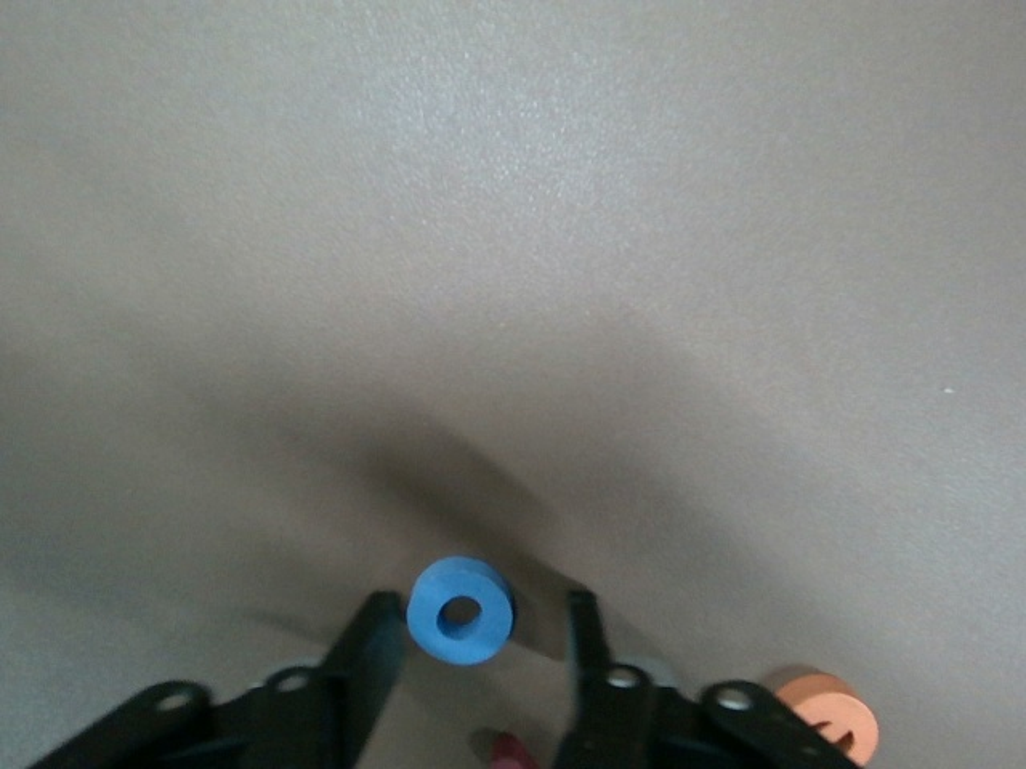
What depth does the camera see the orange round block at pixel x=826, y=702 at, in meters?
0.153 metres from the camera.

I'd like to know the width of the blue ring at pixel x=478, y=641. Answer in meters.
Close to 0.024 metres.

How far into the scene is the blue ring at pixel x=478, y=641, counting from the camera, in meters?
Maybe 0.147 metres.

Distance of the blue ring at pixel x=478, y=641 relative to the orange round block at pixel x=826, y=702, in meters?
That's roughly 0.088 metres.

